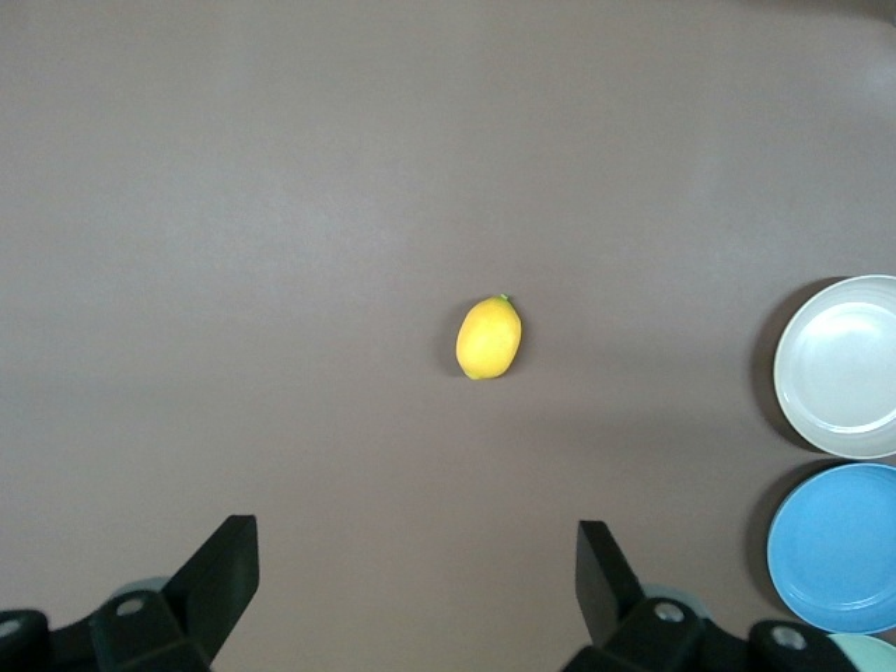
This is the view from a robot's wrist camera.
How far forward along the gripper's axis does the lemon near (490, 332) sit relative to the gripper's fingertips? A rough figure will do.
38 centimeters
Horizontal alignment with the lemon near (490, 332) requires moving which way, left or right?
right
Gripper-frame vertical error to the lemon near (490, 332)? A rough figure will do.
4 centimeters up
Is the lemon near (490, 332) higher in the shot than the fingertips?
yes
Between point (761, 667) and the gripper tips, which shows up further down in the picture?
point (761, 667)
